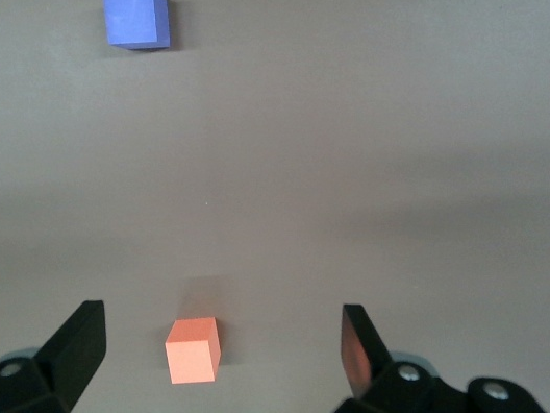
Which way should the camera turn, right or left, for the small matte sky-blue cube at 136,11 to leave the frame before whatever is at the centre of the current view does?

Right

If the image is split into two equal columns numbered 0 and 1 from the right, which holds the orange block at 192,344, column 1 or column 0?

Column 1

